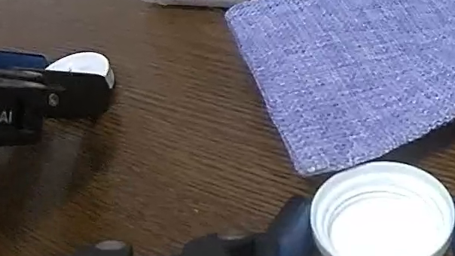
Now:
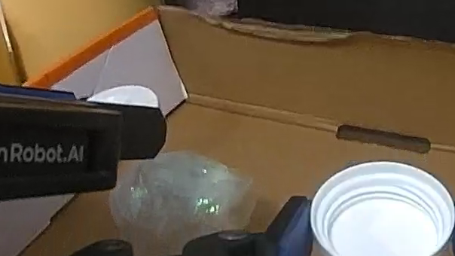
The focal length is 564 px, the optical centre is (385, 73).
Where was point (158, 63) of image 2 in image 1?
out of view
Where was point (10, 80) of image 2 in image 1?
out of view
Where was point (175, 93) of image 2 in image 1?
out of view
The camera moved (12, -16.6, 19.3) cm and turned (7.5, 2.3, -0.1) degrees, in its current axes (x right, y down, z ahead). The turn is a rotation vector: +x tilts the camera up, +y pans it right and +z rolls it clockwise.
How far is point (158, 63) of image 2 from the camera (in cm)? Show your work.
Match in image 1: out of view, so can't triangulate
Estimated depth: about 35.6 cm
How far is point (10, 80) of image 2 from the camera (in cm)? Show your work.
Match in image 1: out of view, so can't triangulate
Estimated depth: about 36.4 cm
